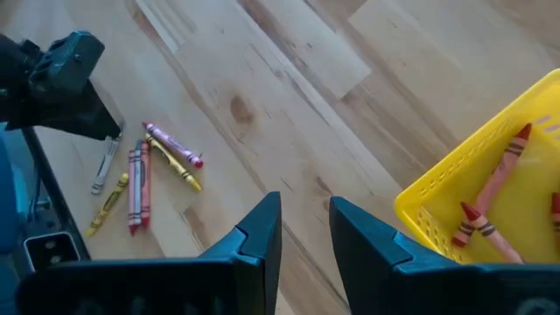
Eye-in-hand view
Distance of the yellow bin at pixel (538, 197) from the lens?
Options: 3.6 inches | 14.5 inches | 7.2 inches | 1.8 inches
7.2 inches
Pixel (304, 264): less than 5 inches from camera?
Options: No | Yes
No
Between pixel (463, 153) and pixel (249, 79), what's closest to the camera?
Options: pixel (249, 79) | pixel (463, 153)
pixel (463, 153)
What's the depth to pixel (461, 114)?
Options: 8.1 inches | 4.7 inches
8.1 inches
